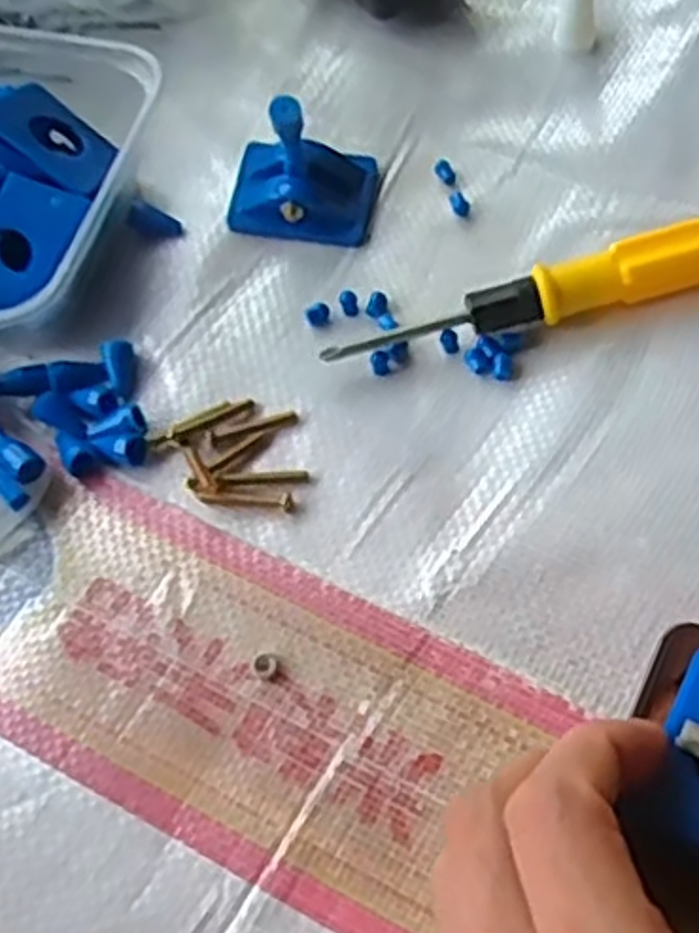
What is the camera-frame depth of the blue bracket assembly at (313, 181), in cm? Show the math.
Edge pixels: (291, 96), (258, 238)
True span across the line of sight ≈ 4.6 cm
Span in the image = sqrt((291 - 258)^2 + (238 - 96)^2) = 146 px
Focal length ≈ 1100 px
Depth = focal length * true span / span in the image = 1100 * 4.6 / 146 = 34.7 cm
